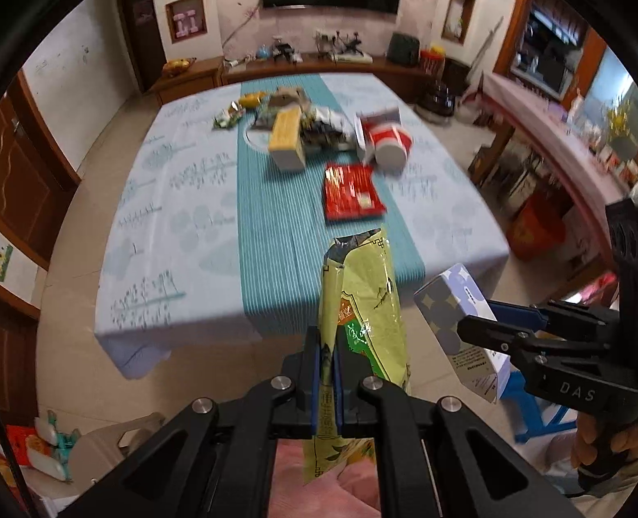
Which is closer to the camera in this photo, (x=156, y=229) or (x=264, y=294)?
(x=264, y=294)

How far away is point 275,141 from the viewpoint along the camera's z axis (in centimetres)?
34.0

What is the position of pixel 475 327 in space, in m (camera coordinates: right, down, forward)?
(0.097, 0.041, 0.130)

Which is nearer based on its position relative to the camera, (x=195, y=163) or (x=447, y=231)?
(x=447, y=231)

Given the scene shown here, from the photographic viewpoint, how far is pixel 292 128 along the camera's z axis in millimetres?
352

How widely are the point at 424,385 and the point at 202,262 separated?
2.853ft

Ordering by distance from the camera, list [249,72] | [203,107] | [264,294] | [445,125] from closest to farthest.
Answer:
[264,294] < [203,107] < [249,72] < [445,125]

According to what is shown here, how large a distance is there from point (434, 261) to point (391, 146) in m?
0.190

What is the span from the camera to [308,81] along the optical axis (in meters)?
0.569

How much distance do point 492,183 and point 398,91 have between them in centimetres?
108.8

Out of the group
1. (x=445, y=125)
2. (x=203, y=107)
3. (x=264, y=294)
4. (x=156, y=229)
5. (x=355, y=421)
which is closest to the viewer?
(x=355, y=421)

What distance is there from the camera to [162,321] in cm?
25.5

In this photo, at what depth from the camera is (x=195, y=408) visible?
62 millimetres

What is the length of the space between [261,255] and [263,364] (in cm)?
66.4

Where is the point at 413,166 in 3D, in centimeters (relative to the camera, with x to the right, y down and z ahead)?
(16.4, -16.3, 39.8)

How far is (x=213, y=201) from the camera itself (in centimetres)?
34.4

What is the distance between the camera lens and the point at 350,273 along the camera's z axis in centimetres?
14.6

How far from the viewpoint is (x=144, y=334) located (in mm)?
264

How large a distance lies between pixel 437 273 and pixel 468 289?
0.542ft

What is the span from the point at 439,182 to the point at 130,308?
50.7 cm

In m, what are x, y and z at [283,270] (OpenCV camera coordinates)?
(-0.042, 0.013, 0.294)

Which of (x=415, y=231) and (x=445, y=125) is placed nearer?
(x=415, y=231)

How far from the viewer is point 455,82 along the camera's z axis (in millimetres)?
1575
